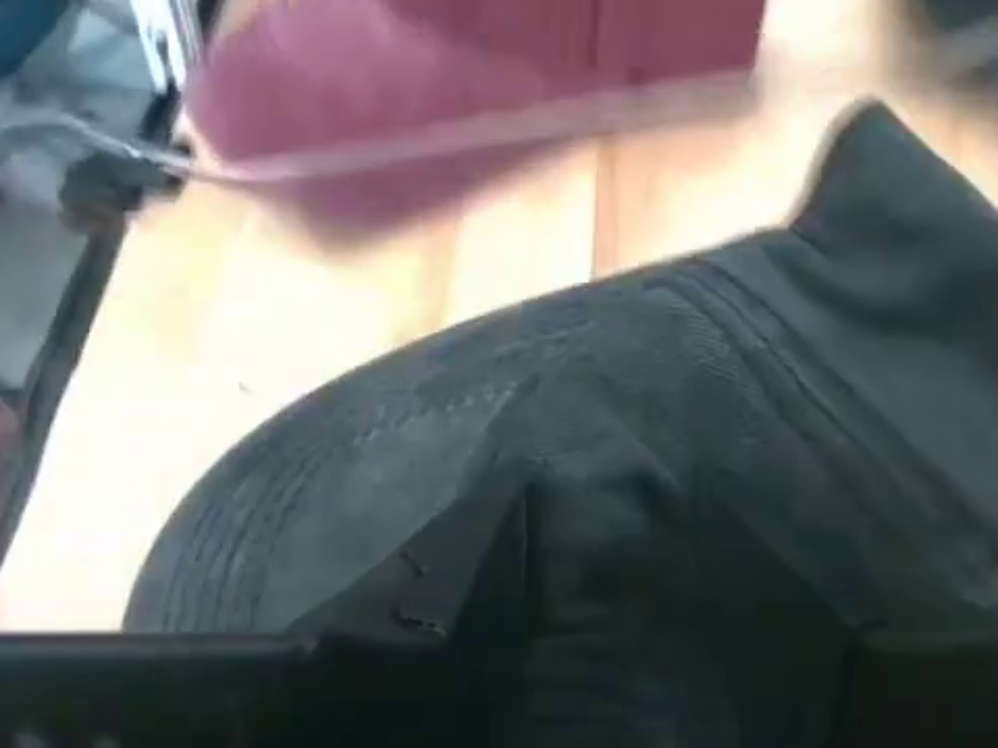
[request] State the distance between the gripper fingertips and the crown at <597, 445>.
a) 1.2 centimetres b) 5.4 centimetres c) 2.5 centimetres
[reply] b
